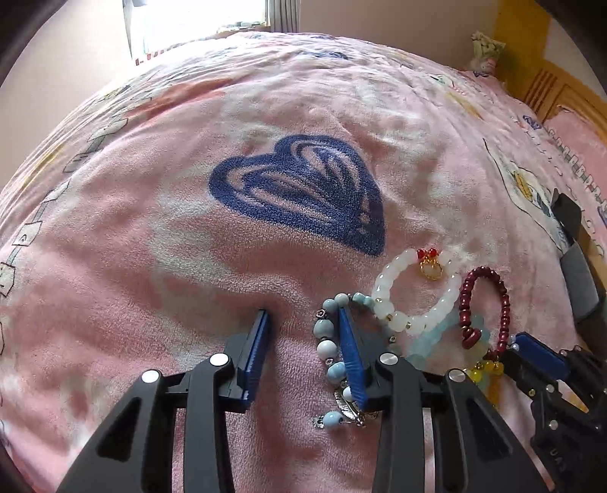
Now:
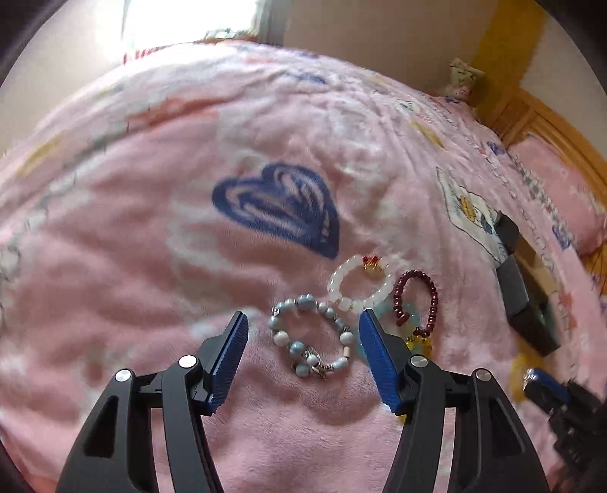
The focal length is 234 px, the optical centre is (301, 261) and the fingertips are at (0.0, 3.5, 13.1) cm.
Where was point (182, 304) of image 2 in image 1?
[167, 328]
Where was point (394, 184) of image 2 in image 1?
[444, 154]
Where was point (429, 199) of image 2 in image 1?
[485, 173]
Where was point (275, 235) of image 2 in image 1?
[293, 227]
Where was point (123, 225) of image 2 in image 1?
[104, 228]
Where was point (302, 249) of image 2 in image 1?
[333, 245]
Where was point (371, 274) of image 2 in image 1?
[429, 276]
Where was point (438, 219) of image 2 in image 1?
[499, 198]
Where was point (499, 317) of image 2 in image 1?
[566, 323]
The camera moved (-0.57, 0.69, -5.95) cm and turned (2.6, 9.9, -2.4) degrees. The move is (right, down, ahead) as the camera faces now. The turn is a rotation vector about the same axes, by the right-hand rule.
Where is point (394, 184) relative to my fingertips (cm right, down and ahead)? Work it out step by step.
Match in image 1: (444, 154)
Lens distortion: too large to triangulate
Estimated depth ≈ 27.5 cm
Right of the camera ≈ 12.1 cm
Down from the camera ≈ -10.0 cm
Offset = (right, down, depth) - fingertips = (12.1, -10.0, 27.5) - (0.0, 3.5, 13.1) = (12.1, -13.5, 14.4) cm
If I closed now, would that point be between the fingertips? no
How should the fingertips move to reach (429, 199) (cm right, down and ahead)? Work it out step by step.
Match in image 1: (485, 173)
Lens distortion: too large to triangulate
Estimated depth ≈ 27.4 cm
Right of the camera ≈ 17.2 cm
Down from the camera ≈ -8.3 cm
Offset = (right, down, depth) - fingertips = (17.2, -8.3, 27.4) - (0.0, 3.5, 13.1) = (17.2, -11.8, 14.3) cm
If I closed now, would that point be between the fingertips? no
